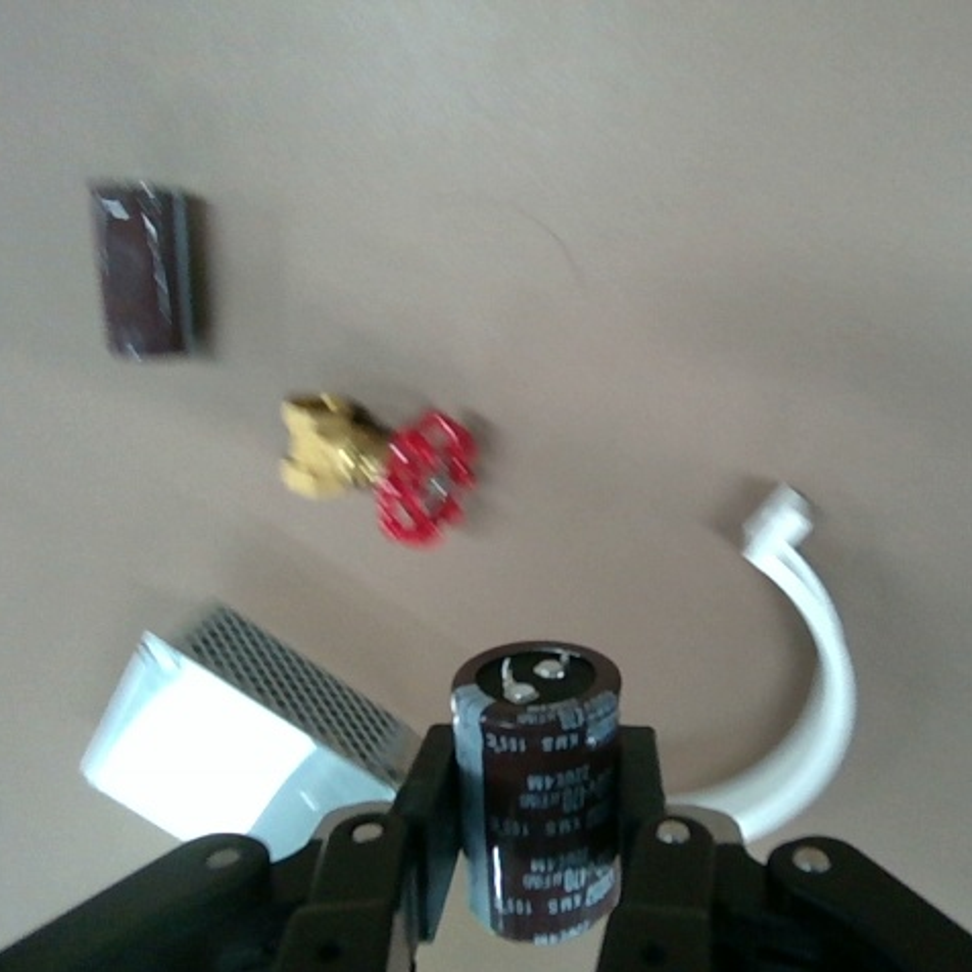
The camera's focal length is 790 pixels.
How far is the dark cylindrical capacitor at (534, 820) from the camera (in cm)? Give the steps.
Actual size ≈ 5.1 cm
Edges: (533, 942), (536, 642)
Apparent size = √((536 - 533)² + (942 - 642)²) = 300 px
Depth = focal length × actual size / apparent size = 790 × 5.1 / 300 = 13.4 cm
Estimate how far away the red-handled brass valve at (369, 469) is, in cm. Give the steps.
Actual size ≈ 7.2 cm
Edges: (287, 456), (470, 486)
Apparent size = √((470 - 287)² + (486 - 456)²) = 185 px
Depth = focal length × actual size / apparent size = 790 × 7.2 / 185 = 30.7 cm
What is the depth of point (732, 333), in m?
0.288
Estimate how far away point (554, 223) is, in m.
0.282
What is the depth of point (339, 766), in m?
0.339
